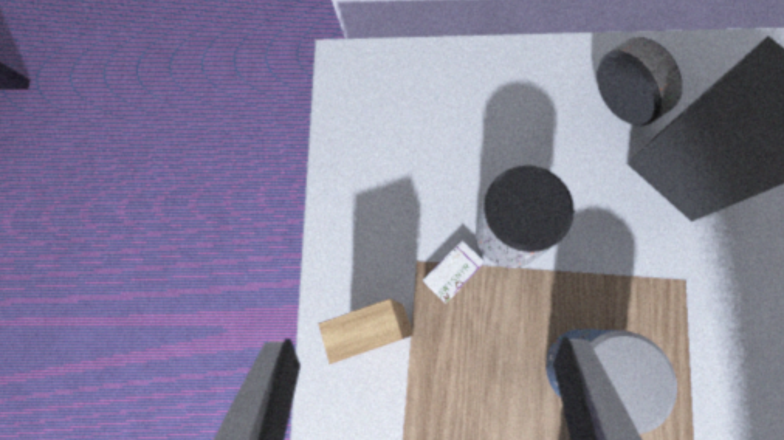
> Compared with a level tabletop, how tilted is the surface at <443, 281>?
0 deg.
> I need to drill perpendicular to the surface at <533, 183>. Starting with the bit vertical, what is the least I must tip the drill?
0 deg.
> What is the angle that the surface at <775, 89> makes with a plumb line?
90 deg.
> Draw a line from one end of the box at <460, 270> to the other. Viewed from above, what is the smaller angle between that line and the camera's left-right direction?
44 deg.
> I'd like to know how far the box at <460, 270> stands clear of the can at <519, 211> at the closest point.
0.6 cm.
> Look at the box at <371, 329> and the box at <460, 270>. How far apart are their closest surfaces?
3.1 cm.
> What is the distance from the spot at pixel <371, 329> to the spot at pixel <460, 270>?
13.3 cm.
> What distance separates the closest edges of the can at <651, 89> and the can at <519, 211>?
13.6 cm.
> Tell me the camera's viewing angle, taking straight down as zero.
15 deg.
